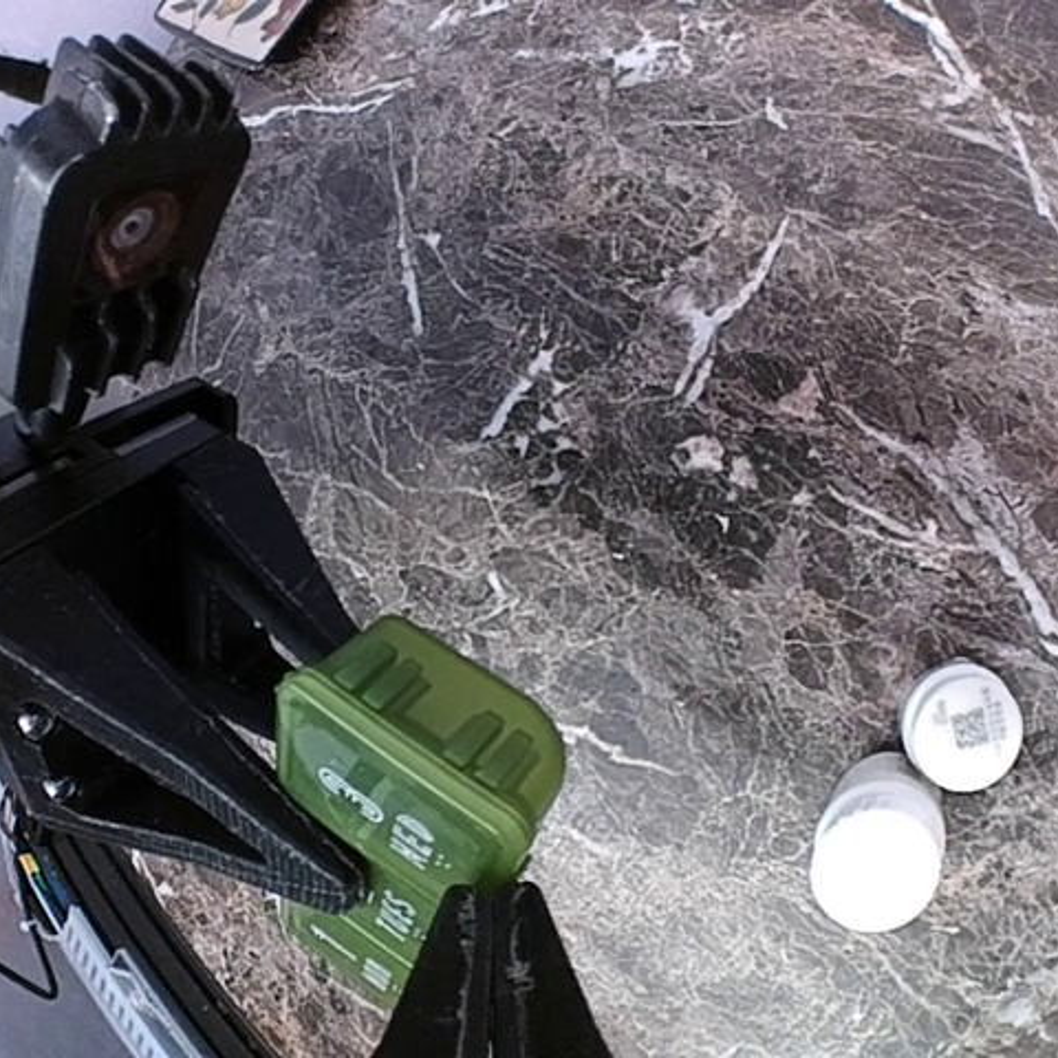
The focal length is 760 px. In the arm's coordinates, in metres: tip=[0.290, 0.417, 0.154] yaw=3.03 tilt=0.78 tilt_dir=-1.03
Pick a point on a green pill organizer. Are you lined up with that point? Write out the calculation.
Green pill organizer: at (422, 759)
Spot straight below the gripper: (730, 762)
Error right in the picture ≈ -0.006 m
Error up in the picture ≈ 0.023 m
Picture right, in the arm's axes = (cos(yaw), sin(yaw)) = (cos(3.03), sin(3.03)) = (-0.994, 0.111)
Picture up, in the arm's axes = (-sin(yaw), cos(yaw)) = (-0.111, -0.994)
Move = error right × picture right + error up × picture up = -0.006 × (-0.994, 0.111) + 0.023 × (-0.111, -0.994) = (0.003, -0.024) m
Target = tip + move = (0.290, 0.417) + (0.003, -0.024) = (0.293, 0.393) m
Length of the move = √(0.003² + (-0.024)²) = 0.024 m
Lined up (within 0.02 m)? 0.024 ≥ 0.02, so no
